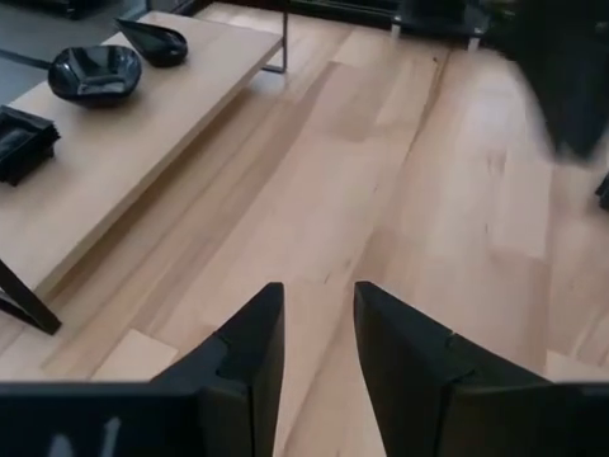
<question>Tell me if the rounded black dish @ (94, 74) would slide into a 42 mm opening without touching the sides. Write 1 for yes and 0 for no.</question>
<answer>0</answer>
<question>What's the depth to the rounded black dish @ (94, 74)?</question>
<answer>396 mm</answer>
